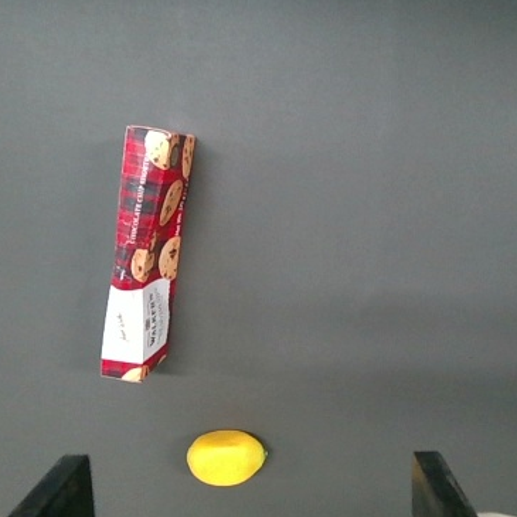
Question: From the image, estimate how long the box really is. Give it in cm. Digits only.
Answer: 22.3

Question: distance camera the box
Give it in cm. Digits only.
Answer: 46.0

